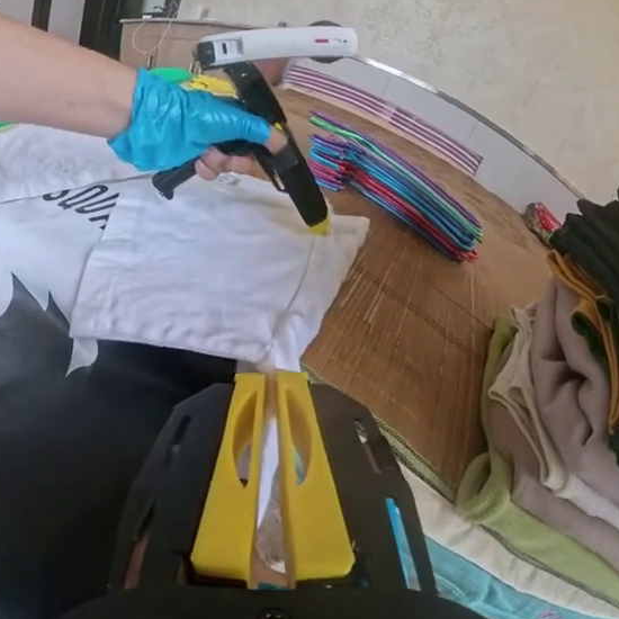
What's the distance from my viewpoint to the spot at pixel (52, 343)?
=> Roughly 9.6 inches.
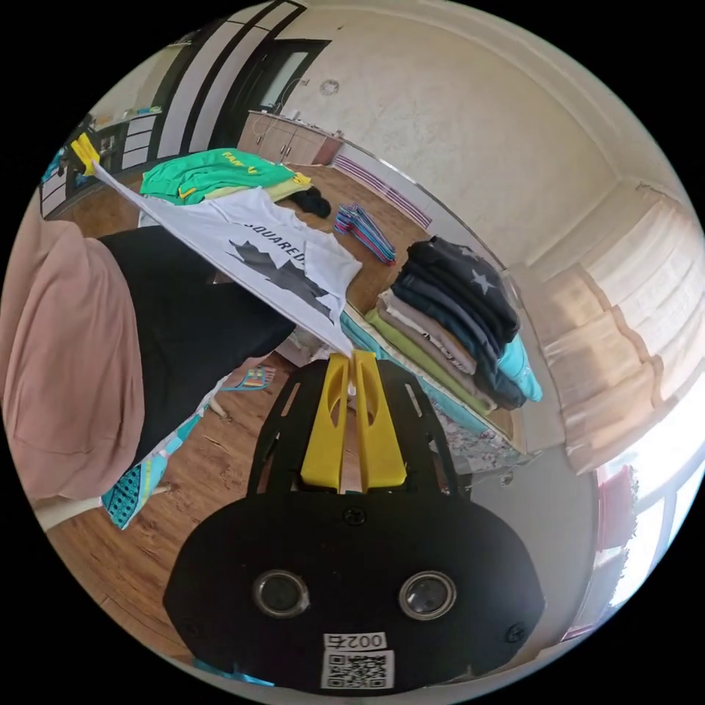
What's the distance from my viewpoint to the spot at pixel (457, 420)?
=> Roughly 41.8 inches.
